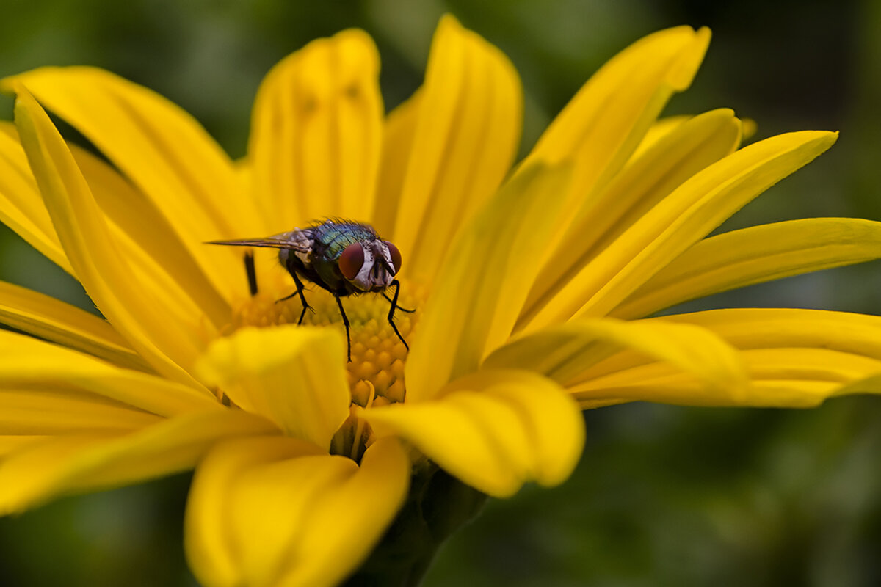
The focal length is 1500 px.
camera to the yellow petal at pixel x=681, y=224 distance pls
5.6 centimetres
